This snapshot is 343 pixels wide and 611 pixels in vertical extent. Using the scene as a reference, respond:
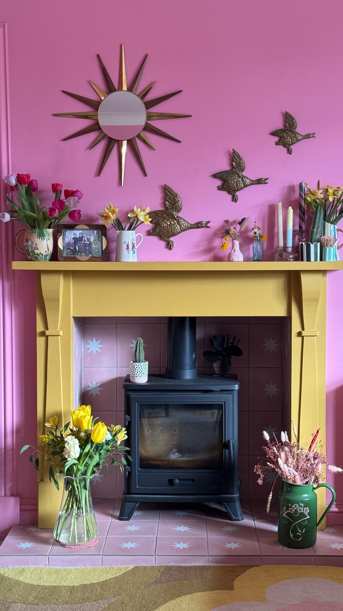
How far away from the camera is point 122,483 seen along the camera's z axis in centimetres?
282

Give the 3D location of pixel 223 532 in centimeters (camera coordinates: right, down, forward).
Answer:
(23, 98, 244)

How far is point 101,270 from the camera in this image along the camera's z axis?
2425 millimetres

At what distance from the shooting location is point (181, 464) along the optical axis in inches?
102

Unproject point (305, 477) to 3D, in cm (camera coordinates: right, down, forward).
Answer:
(56, 72, 236)

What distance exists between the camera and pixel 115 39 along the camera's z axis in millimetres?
2479

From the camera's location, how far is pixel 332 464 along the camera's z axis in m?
2.60

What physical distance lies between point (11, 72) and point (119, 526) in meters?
2.05

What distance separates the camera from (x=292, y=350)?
2492mm

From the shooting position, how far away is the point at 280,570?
2196 millimetres

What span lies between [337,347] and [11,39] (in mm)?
1992

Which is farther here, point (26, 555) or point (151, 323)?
point (151, 323)

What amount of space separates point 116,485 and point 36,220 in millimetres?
1359

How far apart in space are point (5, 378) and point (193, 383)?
2.80 feet

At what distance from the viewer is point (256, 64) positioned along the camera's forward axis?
98.0 inches

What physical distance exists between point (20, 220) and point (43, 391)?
0.75 meters

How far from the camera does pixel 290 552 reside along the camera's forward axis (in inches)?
89.5

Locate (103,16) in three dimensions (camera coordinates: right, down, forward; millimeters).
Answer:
(-297, -1266, 2471)

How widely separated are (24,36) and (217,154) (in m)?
0.99
